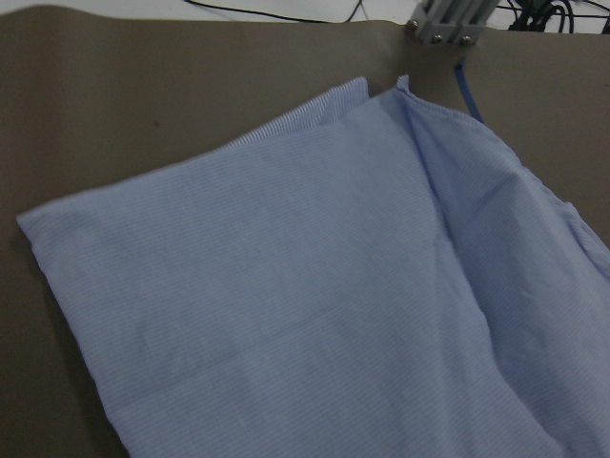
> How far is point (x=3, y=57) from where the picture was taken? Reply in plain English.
Maybe 35.4 cm.
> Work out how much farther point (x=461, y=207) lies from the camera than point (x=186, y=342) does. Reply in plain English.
Roughly 7.3 cm.
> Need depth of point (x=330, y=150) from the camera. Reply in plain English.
34.3 cm from the camera.
